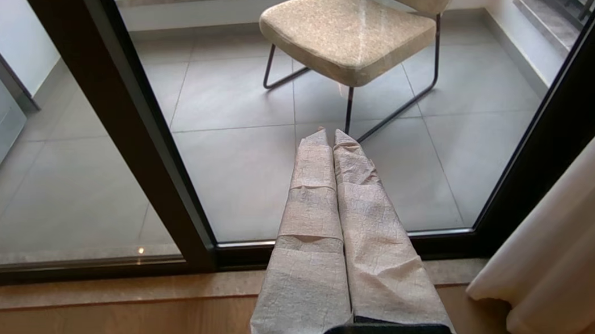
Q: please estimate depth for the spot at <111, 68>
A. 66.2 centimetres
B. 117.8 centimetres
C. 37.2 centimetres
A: A
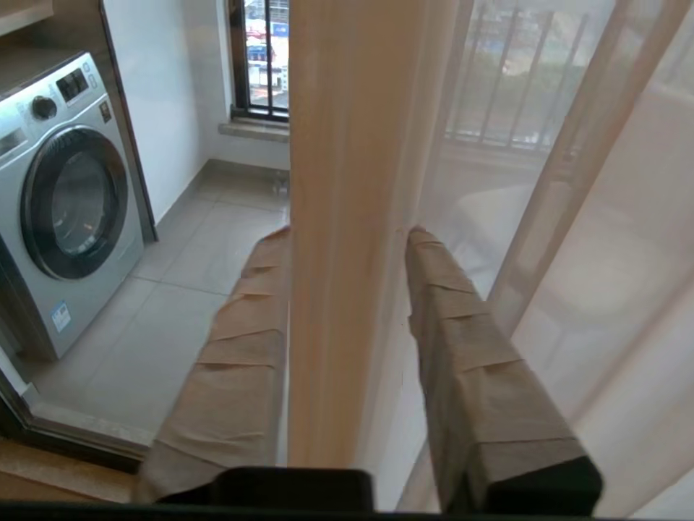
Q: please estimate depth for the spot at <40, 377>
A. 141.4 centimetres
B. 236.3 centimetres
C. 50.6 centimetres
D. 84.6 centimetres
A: A
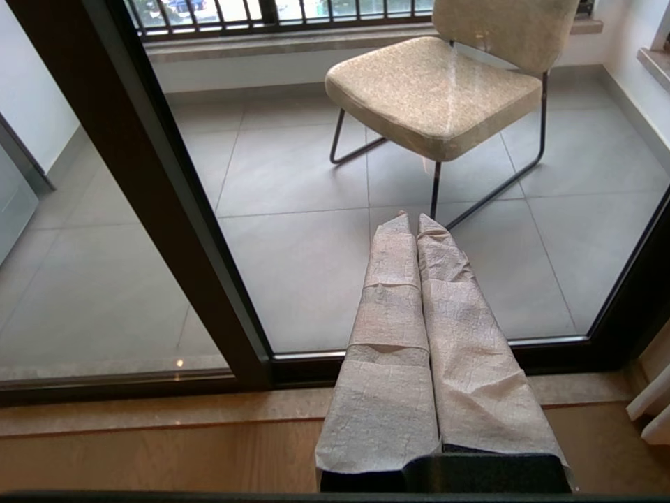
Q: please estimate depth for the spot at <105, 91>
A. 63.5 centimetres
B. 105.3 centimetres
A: A
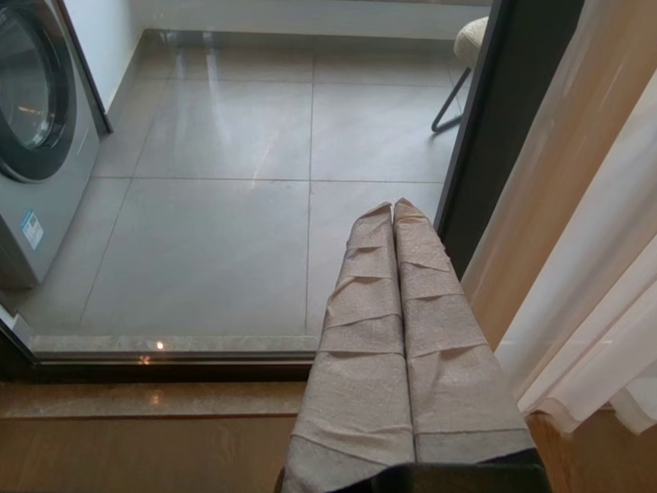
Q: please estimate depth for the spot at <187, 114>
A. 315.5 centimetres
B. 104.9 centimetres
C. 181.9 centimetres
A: C
